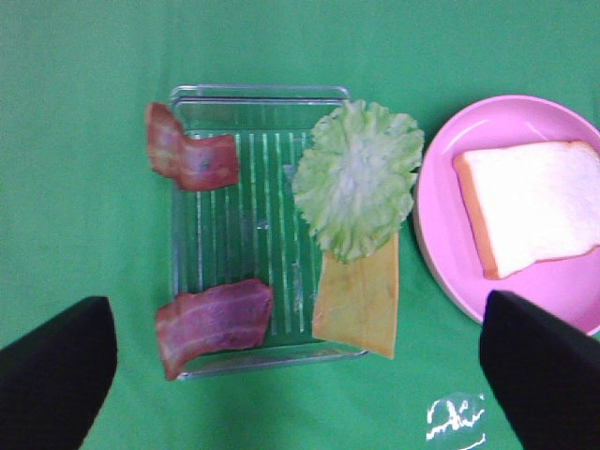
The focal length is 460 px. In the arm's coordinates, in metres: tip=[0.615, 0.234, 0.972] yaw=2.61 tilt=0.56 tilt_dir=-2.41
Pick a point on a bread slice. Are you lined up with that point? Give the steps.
Bread slice: at (530, 194)
Where the gripper would land: (231, 298)
Gap right in the image ≈ 0.243 m
Gap up in the image ≈ 0.088 m
Image right, in the arm's axes = (cos(yaw), sin(yaw)) = (cos(2.61), sin(2.61)) = (-0.862, 0.507)
Image up, in the arm's axes = (-sin(yaw), cos(yaw)) = (-0.507, -0.862)
Move = gap right * image right + gap up * image up = 0.243 * (-0.862, 0.507) + 0.088 * (-0.507, -0.862) = (-0.254, 0.047) m
Goal = tip + move = (0.615, 0.234) + (-0.254, 0.047) = (0.361, 0.281) m
Distance to move = sqrt((-0.254)^2 + 0.047^2) = 0.258 m
Lined up (within 0.02 m)? 0.258 >= 0.02, so no
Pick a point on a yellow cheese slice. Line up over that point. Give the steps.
Yellow cheese slice: at (354, 313)
Where the gripper would land: (231, 298)
Gap right in the image ≈ 0.084 m
Gap up in the image ≈ -0.009 m
Image right, in the arm's axes = (cos(yaw), sin(yaw)) = (cos(2.61), sin(2.61)) = (-0.862, 0.507)
Image up, in the arm's axes = (-sin(yaw), cos(yaw)) = (-0.507, -0.862)
Move = gap right * image right + gap up * image up = 0.084 * (-0.862, 0.507) + (-0.009) * (-0.507, -0.862) = (-0.068, 0.050) m
Goal = tip + move = (0.615, 0.234) + (-0.068, 0.050) = (0.547, 0.284) m
Distance to move = sqrt((-0.068)^2 + 0.050^2) = 0.084 m
Lined up before moving (within 0.02 m)? 0.084 >= 0.02, so no
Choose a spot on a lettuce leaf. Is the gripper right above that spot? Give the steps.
Lettuce leaf: at (352, 182)
Where the gripper would land: (231, 298)
Gap right in the image ≈ 0.080 m
Gap up in the image ≈ 0.084 m
Image right, in the arm's axes = (cos(yaw), sin(yaw)) = (cos(2.61), sin(2.61)) = (-0.862, 0.507)
Image up, in the arm's axes = (-sin(yaw), cos(yaw)) = (-0.507, -0.862)
Move = gap right * image right + gap up * image up = 0.080 * (-0.862, 0.507) + 0.084 * (-0.507, -0.862) = (-0.112, -0.032) m
Goal = tip + move = (0.615, 0.234) + (-0.112, -0.032) = (0.503, 0.202) m
Distance to move = sqrt((-0.112)^2 + (-0.032)^2) = 0.116 m
Lined up (within 0.02 m)? 0.116 >= 0.02, so no
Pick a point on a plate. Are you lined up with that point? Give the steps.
Plate: at (563, 286)
Where the gripper would land: (231, 298)
Gap right in the image ≈ 0.284 m
Gap up in the image ≈ 0.013 m
Image right, in the arm's axes = (cos(yaw), sin(yaw)) = (cos(2.61), sin(2.61)) = (-0.862, 0.507)
Image up, in the arm's axes = (-sin(yaw), cos(yaw)) = (-0.507, -0.862)
Move = gap right * image right + gap up * image up = 0.284 * (-0.862, 0.507) + 0.013 * (-0.507, -0.862) = (-0.251, 0.133) m
Goal = tip + move = (0.615, 0.234) + (-0.251, 0.133) = (0.364, 0.367) m
Distance to move = sqrt((-0.251)^2 + 0.133^2) = 0.284 m
Lined up (within 0.02 m)? 0.284 >= 0.02, so no
